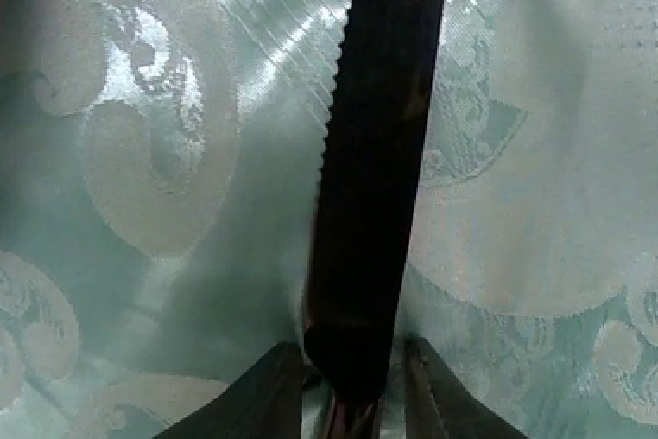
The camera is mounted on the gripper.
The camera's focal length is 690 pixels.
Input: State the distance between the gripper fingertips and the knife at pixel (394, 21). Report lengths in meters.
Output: about 0.070 meters
